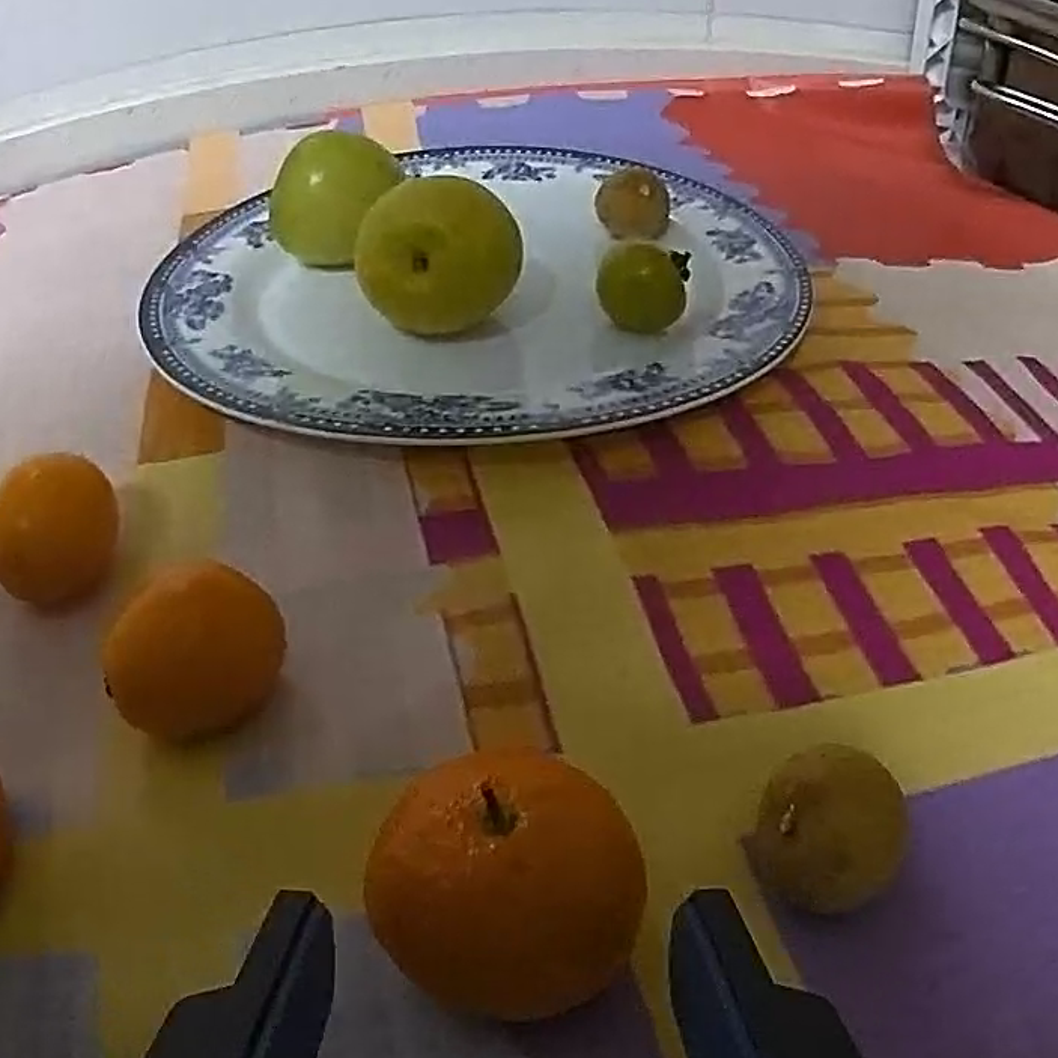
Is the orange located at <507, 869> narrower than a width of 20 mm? no
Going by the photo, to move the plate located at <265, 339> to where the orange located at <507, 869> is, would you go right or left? right
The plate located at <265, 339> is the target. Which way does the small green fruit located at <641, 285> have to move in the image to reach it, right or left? left
